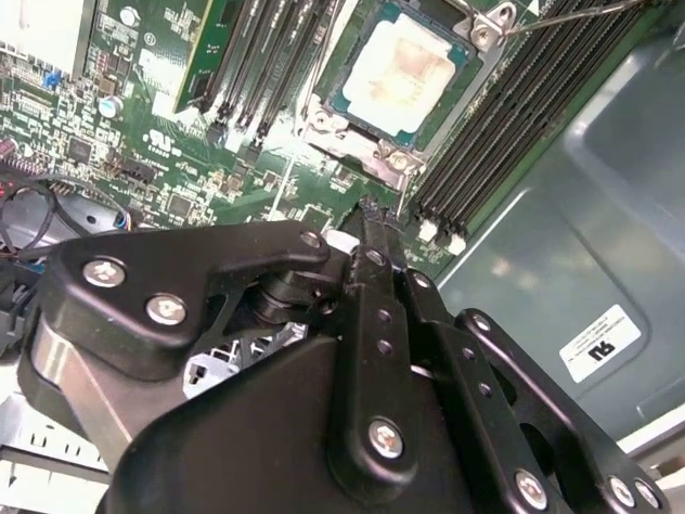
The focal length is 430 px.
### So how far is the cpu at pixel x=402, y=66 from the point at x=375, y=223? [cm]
9.2 centimetres

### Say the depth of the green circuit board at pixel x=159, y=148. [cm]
22.9 centimetres

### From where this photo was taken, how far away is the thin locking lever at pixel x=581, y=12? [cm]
18.9 centimetres

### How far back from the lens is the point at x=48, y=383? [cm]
7.2 centimetres

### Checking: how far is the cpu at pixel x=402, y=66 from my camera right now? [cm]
19.8 centimetres

